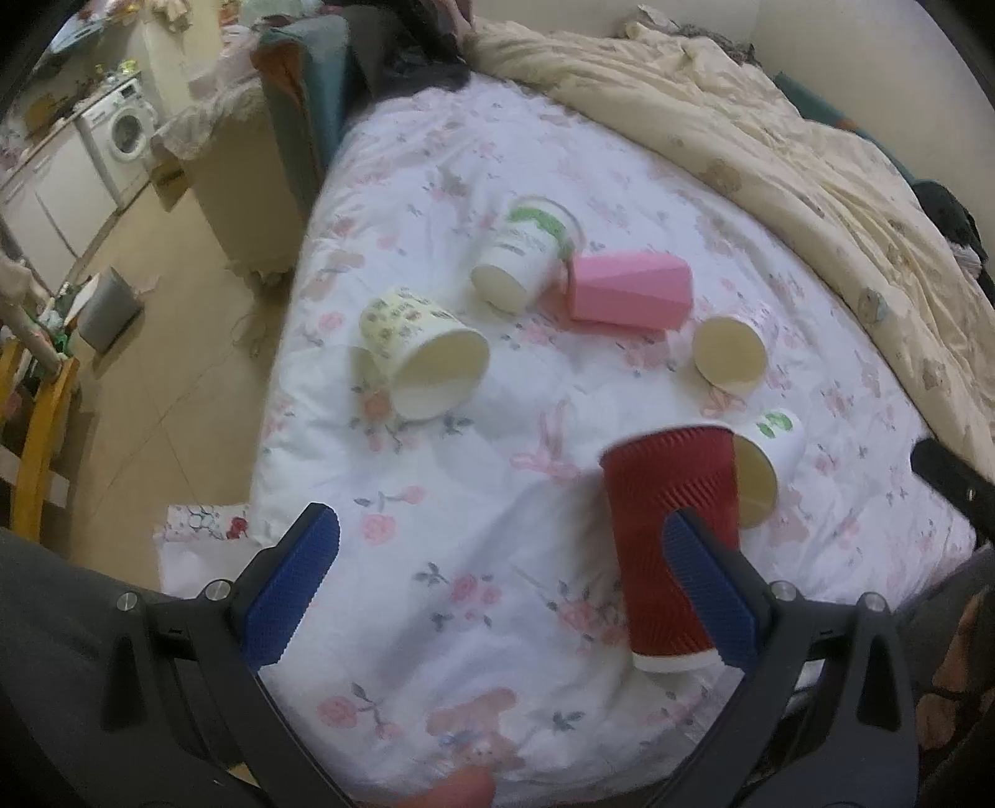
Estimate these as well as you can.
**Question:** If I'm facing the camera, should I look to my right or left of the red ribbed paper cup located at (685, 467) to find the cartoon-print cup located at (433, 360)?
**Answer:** right

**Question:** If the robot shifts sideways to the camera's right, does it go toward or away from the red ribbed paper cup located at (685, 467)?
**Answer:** toward

